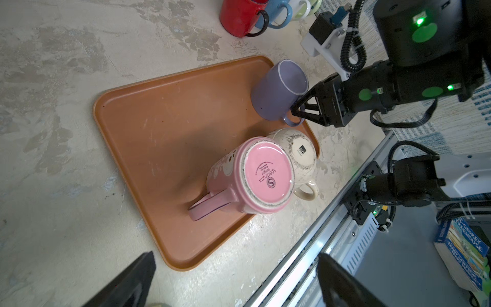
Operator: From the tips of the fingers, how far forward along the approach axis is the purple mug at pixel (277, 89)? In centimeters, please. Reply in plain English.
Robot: Along the gripper's pointing direction, the purple mug at pixel (277, 89) lies ahead of the fingertips by 26.5 centimeters.
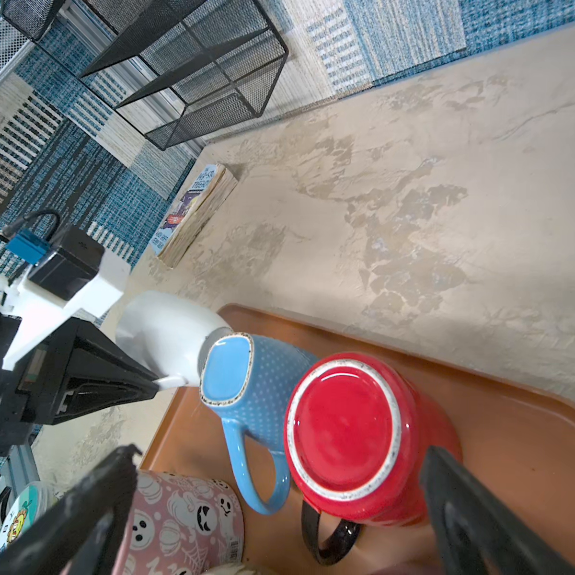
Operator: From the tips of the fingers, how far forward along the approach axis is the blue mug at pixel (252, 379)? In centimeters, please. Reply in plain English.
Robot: Along the gripper's pointing direction, the blue mug at pixel (252, 379) lies ahead of the fingertips by 10.2 centimeters.
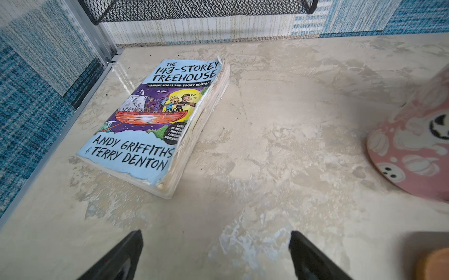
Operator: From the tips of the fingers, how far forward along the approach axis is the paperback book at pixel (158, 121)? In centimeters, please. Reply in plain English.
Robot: Along the gripper's pointing direction, the paperback book at pixel (158, 121) lies ahead of the fingertips by 12.0 centimeters.
